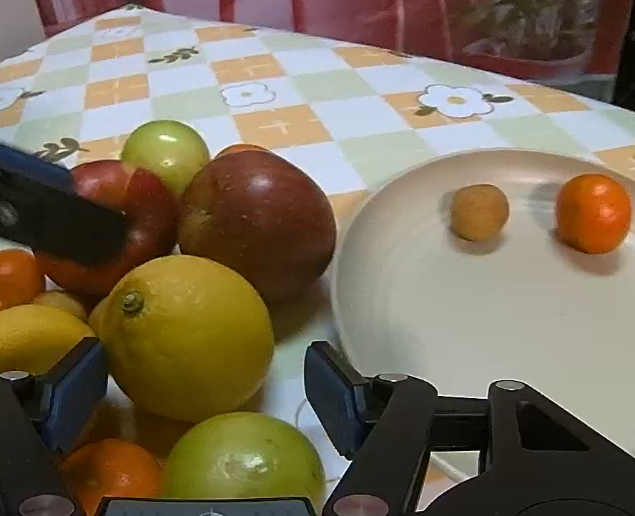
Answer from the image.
Question: Could you estimate how far pixel x=293, y=472 is from the camera (meters)?
Answer: 0.13 m or so.

Question: Would pixel x=508, y=161 be more than 0.7 m from the camera in this shot? Answer yes or no.
Answer: No.

Question: Along the viewing direction, how far away is pixel x=455, y=34 (meters)?
Answer: Close to 0.96 m.

Question: Work out how far pixel x=65, y=490 is from the camera's viewpoint. (Unit: meters)
Answer: Its depth is about 0.06 m.

Question: Give the depth of pixel x=481, y=47 relative to the camera. (Unit: meters)
Answer: Estimated at 0.99 m.

Question: How far is pixel x=30, y=438 from me, looking through this camera (meters)?
Answer: 0.07 m, roughly.

Question: Find the distance between pixel x=279, y=308 and the camera. (Unit: meters)
Answer: Around 0.23 m.

